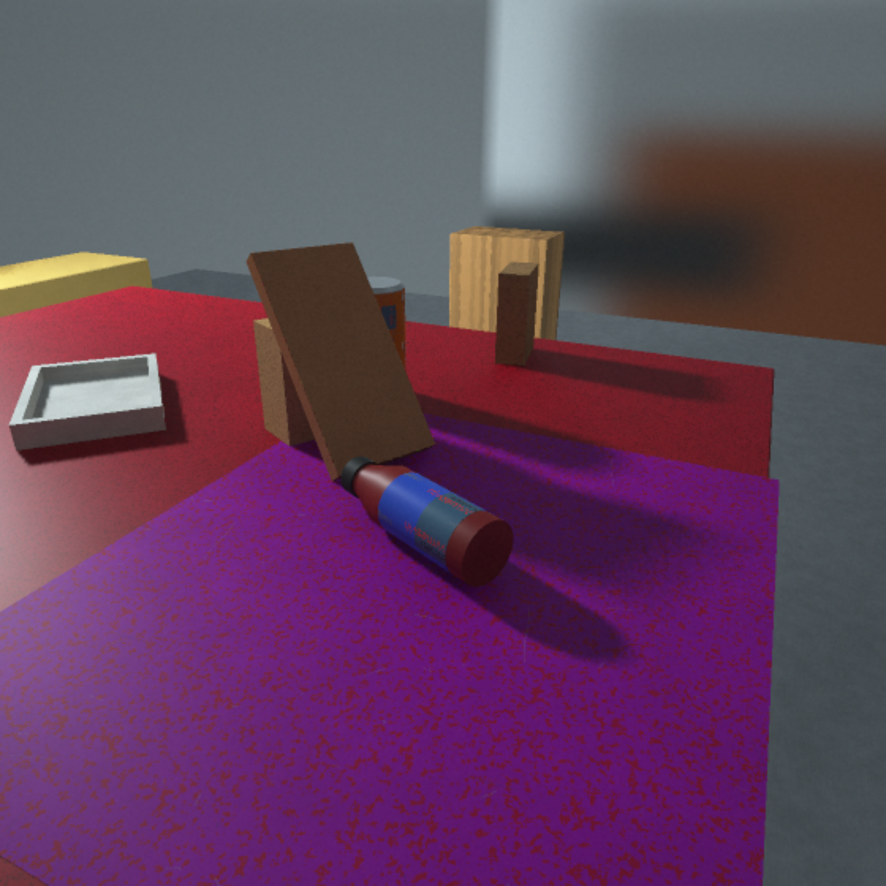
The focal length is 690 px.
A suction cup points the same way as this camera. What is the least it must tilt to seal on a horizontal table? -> 65 degrees
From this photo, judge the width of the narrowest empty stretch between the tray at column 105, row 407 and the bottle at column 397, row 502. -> 237mm
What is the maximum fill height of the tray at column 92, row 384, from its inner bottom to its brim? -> 16mm
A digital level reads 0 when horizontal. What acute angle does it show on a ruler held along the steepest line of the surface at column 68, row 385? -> 1 degree
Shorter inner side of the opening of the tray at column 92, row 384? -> 108mm
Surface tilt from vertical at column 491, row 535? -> 0 degrees
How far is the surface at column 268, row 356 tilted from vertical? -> 0 degrees
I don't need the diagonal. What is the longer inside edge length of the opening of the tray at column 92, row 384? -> 158mm
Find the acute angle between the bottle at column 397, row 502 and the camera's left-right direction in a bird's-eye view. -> 48 degrees
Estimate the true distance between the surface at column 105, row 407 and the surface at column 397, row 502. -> 386mm
